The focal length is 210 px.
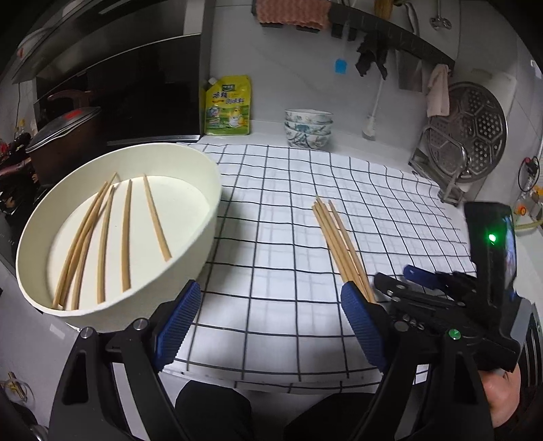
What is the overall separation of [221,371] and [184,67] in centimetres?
58.7

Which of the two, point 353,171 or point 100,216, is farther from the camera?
point 353,171

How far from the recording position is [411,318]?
11.6cm

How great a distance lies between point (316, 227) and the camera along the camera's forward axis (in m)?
0.290

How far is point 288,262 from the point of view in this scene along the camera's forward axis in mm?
240

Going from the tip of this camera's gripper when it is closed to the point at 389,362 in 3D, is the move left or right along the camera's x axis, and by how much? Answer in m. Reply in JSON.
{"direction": "right", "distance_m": 0.043}

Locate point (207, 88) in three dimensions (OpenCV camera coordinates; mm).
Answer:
(-175, -385, 461)

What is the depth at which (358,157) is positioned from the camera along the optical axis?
525 mm

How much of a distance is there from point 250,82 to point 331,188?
37.6cm

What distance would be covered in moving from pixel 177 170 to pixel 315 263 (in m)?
0.244

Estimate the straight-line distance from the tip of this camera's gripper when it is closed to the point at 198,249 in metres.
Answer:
0.068

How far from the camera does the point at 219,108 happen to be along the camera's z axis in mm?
490

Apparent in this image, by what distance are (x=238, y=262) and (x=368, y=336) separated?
0.178 m

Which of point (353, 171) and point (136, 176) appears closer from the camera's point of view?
point (136, 176)

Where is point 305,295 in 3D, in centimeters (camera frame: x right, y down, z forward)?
(3.7, 7.2, 21.0)

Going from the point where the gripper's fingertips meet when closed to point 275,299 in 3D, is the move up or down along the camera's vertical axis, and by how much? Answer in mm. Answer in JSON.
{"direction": "down", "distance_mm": 39}

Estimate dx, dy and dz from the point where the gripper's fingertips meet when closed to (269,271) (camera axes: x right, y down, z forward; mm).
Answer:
(-2, 14, 98)

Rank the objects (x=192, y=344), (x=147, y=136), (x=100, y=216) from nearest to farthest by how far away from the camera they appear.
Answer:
(x=192, y=344)
(x=100, y=216)
(x=147, y=136)

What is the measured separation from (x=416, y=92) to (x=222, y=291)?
0.709 metres

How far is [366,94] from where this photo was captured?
1.503ft

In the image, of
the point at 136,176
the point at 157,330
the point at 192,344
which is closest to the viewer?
the point at 157,330

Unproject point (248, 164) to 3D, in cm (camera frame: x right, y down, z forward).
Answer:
(-4.6, -12.6, 39.9)

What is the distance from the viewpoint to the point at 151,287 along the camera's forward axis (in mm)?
120

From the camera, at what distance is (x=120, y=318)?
11.4cm

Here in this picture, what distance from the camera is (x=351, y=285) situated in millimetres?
105

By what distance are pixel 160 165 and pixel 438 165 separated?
681 mm

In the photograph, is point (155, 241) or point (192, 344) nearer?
point (192, 344)
